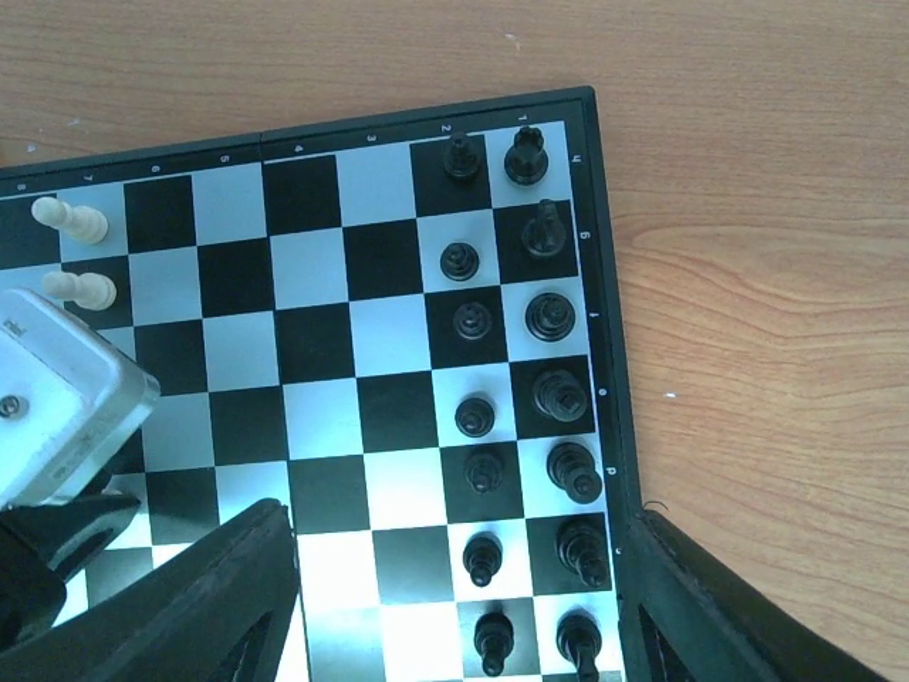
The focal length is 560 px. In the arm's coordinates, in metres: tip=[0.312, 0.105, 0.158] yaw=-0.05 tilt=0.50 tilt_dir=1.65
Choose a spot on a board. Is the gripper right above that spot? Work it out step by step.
Board: pixel (286, 304)
Where the gripper would land: (486, 439)
Error right in the picture ≈ -0.084 m
Error up in the picture ≈ 0.055 m
Picture right, in the arm's axes = (cos(yaw), sin(yaw)) = (cos(-0.05), sin(-0.05)) = (0.999, -0.050)
Picture up, in the arm's axes = (-sin(yaw), cos(yaw)) = (0.050, 0.999)
Move = error right · picture right + error up · picture up = -0.084 · (0.999, -0.050) + 0.055 · (0.050, 0.999) = (-0.081, 0.059) m
New position = tip + move = (0.312, 0.105) + (-0.081, 0.059) = (0.231, 0.164) m
Length of the move = √((-0.081)² + 0.059²) = 0.100 m
Lined up (within 0.02 m)? 0.100 ≥ 0.02, so no
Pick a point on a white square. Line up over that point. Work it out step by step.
White square: pixel (242, 354)
Where the gripper would land: (486, 439)
Error right in the picture ≈ -0.103 m
Error up in the picture ≈ 0.034 m
Picture right, in the arm's axes = (cos(yaw), sin(yaw)) = (cos(-0.05), sin(-0.05)) = (0.999, -0.050)
Picture up, in the arm's axes = (-sin(yaw), cos(yaw)) = (0.050, 0.999)
Move = error right · picture right + error up · picture up = -0.103 · (0.999, -0.050) + 0.034 · (0.050, 0.999) = (-0.101, 0.039) m
New position = tip + move = (0.312, 0.105) + (-0.101, 0.039) = (0.211, 0.144) m
Length of the move = √((-0.101)² + 0.039²) = 0.108 m
Lined up to begin with (within 0.02 m)? 0.108 ≥ 0.02, so no
